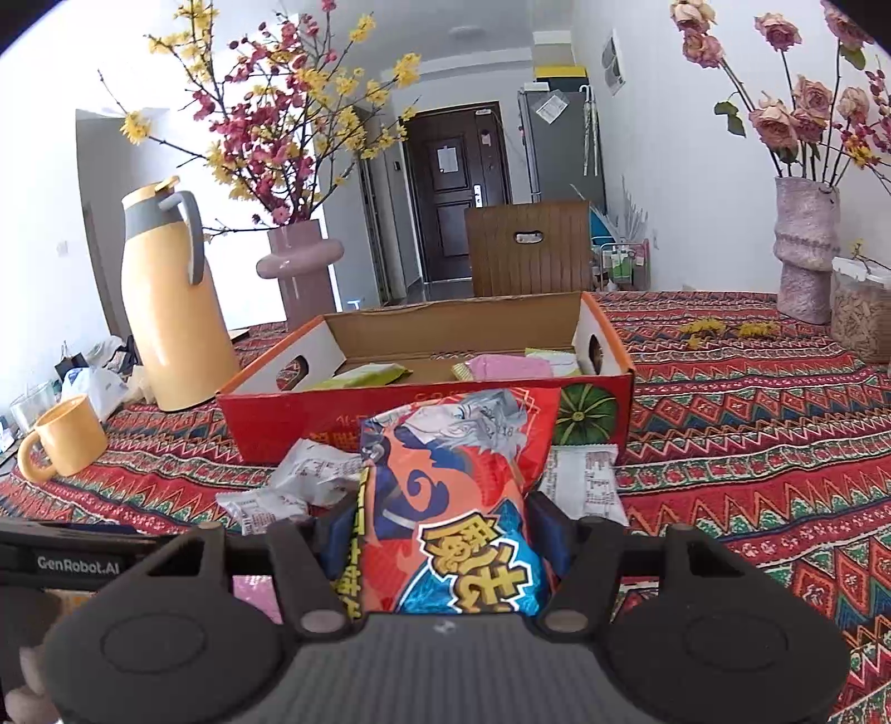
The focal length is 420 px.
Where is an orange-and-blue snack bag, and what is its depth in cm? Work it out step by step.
Location: (463, 502)
Endpoints: (365, 501), (524, 501)
Apparent span = 524 - 365 = 159 px
True span ≈ 4.6 cm
Distance from the camera = focal length × true span / apparent span = 420 × 4.6 / 159 = 12.2 cm
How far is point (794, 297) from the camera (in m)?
0.481
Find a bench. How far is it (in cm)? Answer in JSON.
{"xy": [751, 445], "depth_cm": 25.7}
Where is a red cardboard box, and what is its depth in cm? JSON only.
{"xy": [316, 414], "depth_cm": 29.5}
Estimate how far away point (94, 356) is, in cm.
189.8
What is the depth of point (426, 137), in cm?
403.4
